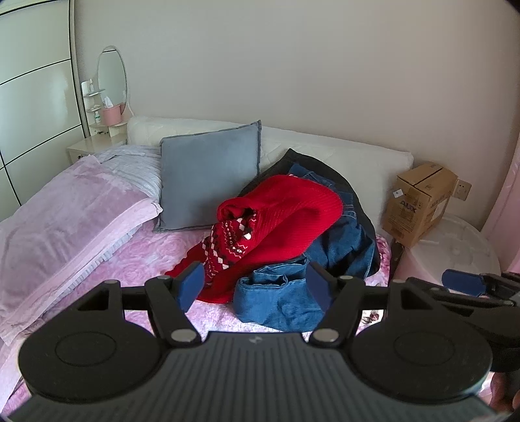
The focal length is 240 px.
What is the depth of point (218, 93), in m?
1.088
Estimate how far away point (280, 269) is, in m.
0.542
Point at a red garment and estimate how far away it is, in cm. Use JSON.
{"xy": [271, 224], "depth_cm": 59.4}
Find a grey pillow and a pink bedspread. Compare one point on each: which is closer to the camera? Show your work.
Grey pillow: at (206, 169), depth ≈ 85.4 cm
Pink bedspread: at (149, 254), depth ≈ 77.4 cm
Depths: 77.4 < 85.4
Closer: pink bedspread
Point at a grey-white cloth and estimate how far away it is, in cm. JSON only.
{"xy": [136, 163], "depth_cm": 100.4}
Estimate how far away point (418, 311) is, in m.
0.063
